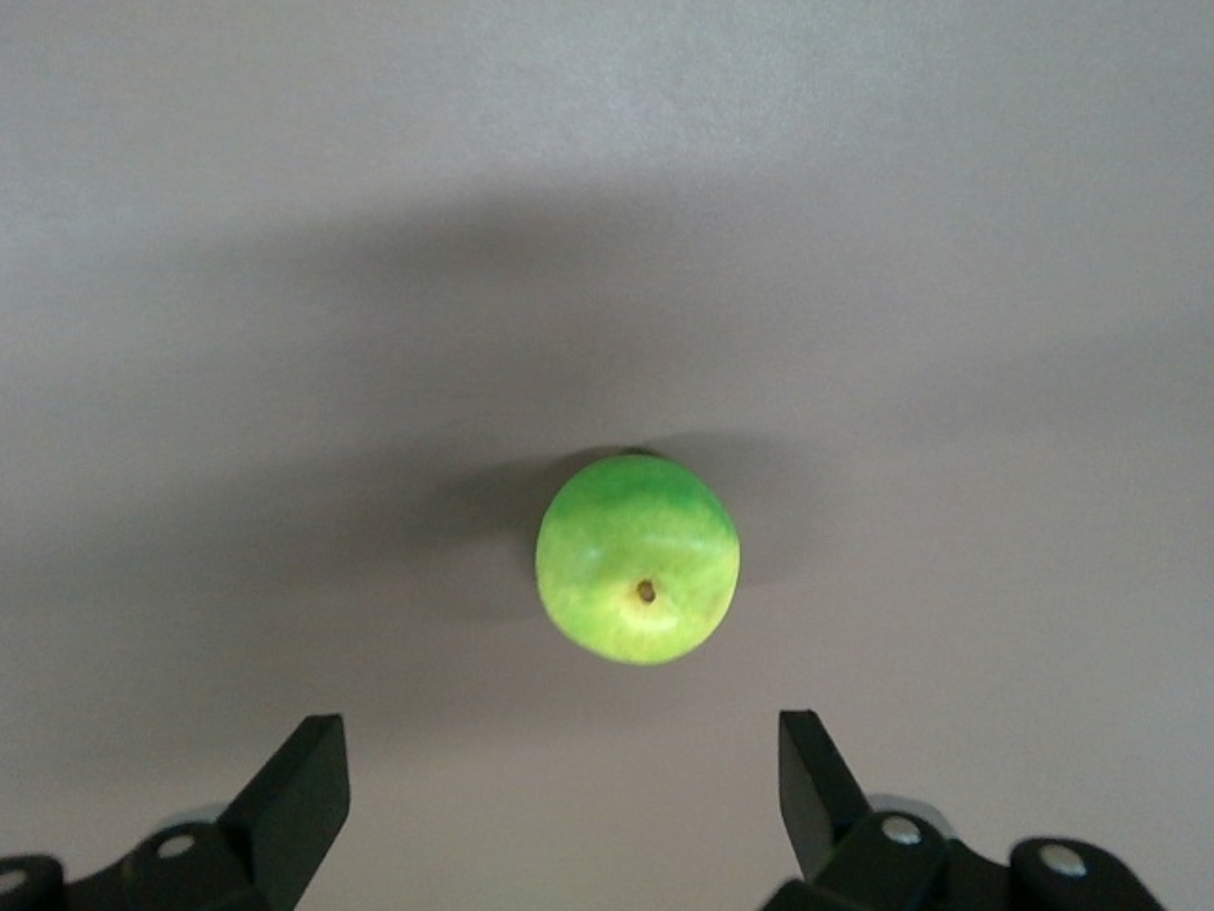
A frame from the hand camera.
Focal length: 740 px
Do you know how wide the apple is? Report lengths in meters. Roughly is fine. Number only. 0.08
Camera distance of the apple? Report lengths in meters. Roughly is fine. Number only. 0.27
